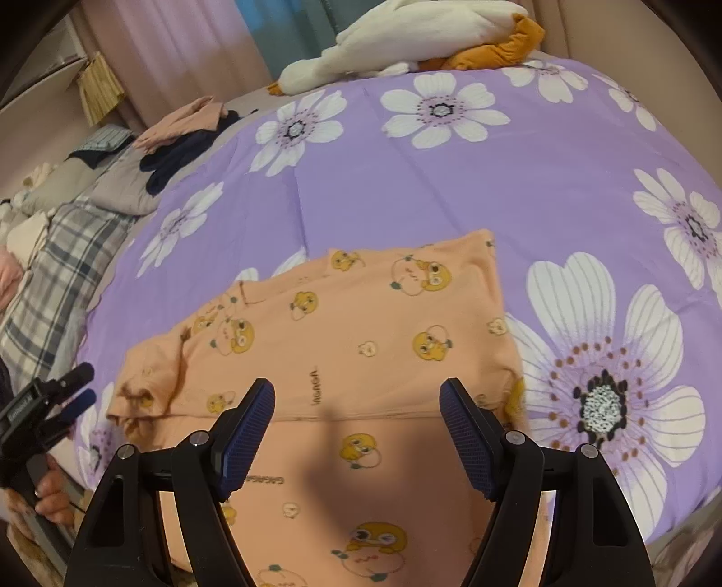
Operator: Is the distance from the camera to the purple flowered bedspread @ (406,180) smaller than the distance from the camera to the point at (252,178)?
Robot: Yep
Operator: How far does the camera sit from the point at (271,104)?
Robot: 68.4 cm
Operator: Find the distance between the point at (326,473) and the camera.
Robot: 15.6 cm
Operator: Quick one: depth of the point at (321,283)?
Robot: 24.0 cm
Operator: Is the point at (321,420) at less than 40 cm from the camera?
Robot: Yep
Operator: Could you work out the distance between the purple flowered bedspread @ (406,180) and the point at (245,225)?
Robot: 23.5 cm
